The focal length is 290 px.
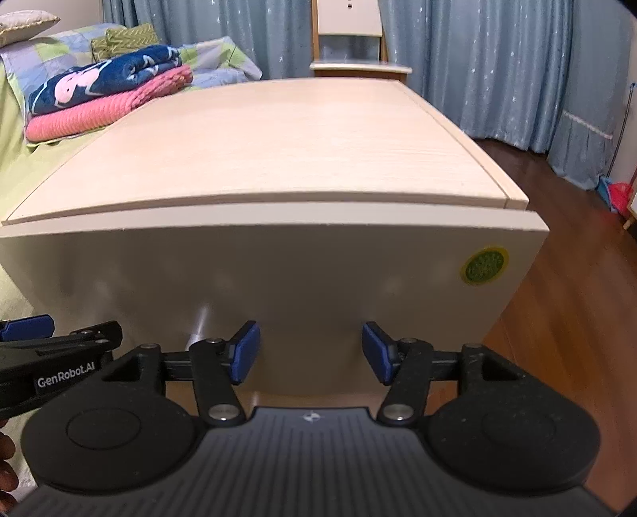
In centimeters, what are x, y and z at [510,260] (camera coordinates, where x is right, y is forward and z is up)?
(8.6, 11.1, -0.4)

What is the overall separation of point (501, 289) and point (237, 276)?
0.386 ft

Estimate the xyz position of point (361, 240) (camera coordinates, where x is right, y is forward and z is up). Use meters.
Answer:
(0.018, 0.105, 0.004)

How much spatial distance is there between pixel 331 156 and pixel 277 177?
34 mm

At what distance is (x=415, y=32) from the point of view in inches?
42.78

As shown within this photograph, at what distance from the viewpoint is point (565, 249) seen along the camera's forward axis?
0.762 m

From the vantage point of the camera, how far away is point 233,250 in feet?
0.357

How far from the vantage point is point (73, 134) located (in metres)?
0.640

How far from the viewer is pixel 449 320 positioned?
13.4 centimetres

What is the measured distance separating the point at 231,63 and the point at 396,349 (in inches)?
56.57

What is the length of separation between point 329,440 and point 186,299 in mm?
97

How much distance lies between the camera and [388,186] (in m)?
0.142

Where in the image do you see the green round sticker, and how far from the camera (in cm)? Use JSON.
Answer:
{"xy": [484, 265], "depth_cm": 11.2}

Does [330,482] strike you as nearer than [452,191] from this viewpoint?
Yes

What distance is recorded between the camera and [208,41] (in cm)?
117.2

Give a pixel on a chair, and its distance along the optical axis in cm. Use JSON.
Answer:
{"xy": [349, 17], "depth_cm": 104.7}

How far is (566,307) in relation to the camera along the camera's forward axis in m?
0.589

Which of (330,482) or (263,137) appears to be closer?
(330,482)

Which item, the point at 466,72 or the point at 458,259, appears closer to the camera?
the point at 458,259
